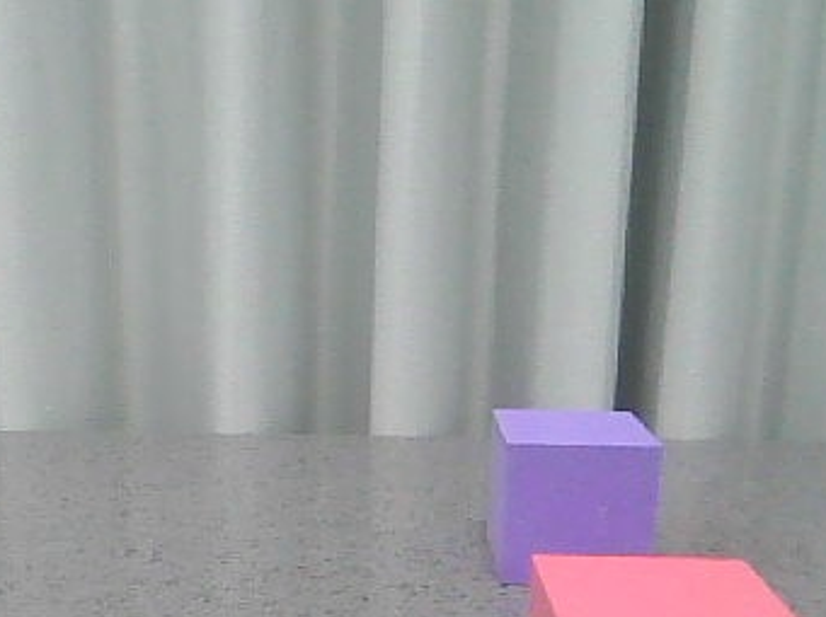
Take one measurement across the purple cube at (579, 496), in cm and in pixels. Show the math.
Actual size ≈ 6.4 cm
Edges: (492, 496), (657, 496)
Size in pixels = 657 - 492 = 165 px
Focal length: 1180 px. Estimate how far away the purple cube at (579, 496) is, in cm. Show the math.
Distance = focal length * actual size / size in pixels = 1180 * 6.4 / 165 = 45.8 cm
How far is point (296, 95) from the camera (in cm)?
67.9
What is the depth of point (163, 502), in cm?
58.0
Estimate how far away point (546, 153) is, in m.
0.685
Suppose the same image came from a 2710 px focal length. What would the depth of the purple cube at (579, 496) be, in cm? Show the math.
Distance = focal length * actual size / size in pixels = 2710 * 6.4 / 165 = 105.1 cm
